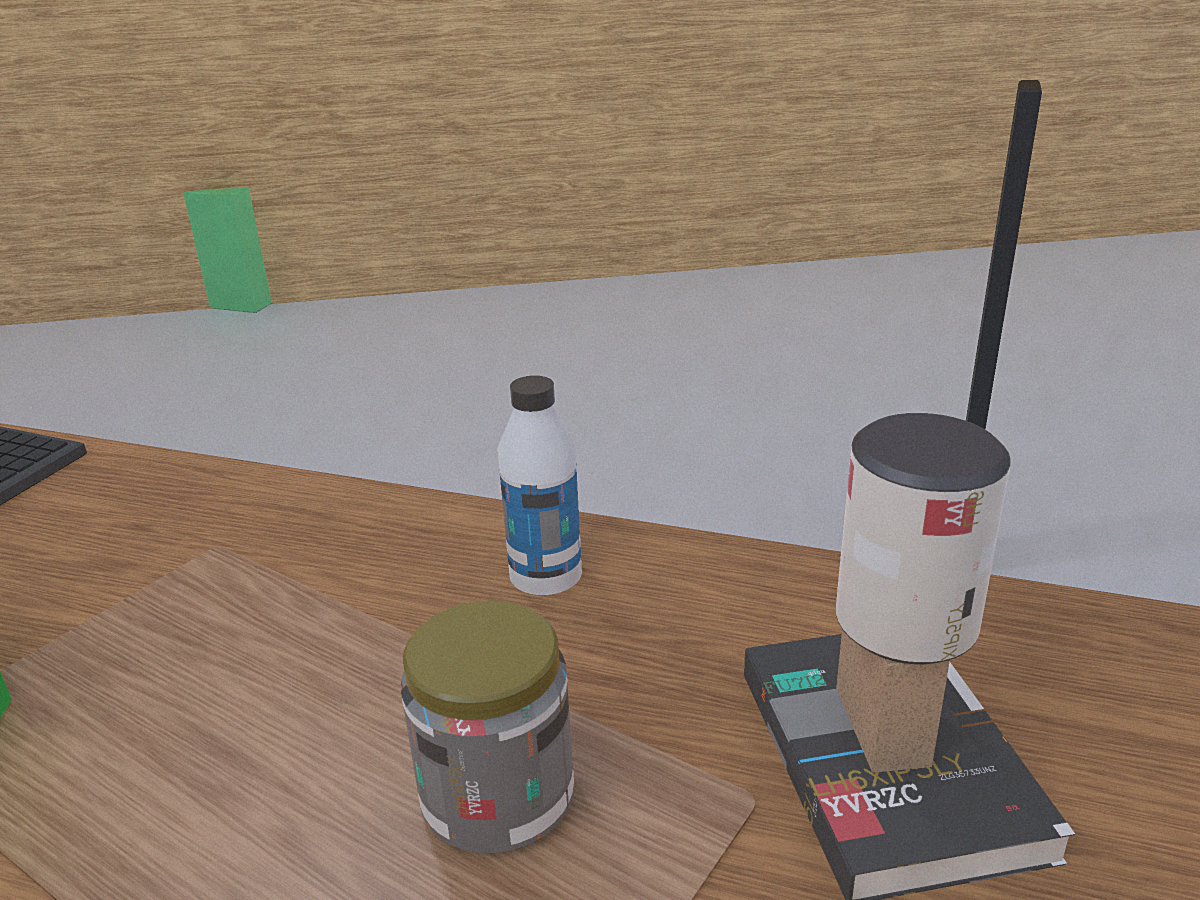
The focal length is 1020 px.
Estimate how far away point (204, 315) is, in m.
3.20
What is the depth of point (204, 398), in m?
2.66
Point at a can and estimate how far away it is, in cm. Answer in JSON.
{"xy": [920, 535], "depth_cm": 47.8}
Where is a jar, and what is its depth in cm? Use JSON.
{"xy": [488, 725], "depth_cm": 49.8}
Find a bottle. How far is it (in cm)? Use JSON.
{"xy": [539, 492], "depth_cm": 70.3}
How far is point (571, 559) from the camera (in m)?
0.74
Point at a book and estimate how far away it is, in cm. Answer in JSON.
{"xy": [907, 809], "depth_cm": 53.4}
